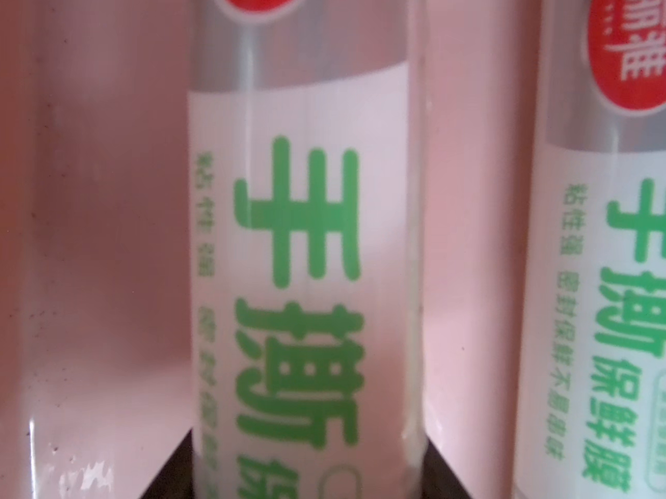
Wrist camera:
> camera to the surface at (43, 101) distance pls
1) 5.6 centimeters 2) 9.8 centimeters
2)
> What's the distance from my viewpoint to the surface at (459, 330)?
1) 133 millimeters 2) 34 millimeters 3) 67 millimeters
1)
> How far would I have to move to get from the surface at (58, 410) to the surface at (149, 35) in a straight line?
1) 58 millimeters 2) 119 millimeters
2)
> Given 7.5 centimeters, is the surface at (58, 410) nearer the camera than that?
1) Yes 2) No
2)
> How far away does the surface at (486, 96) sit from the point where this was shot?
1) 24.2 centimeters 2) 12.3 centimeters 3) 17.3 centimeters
2)
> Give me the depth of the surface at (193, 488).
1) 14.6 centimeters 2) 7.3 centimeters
2)
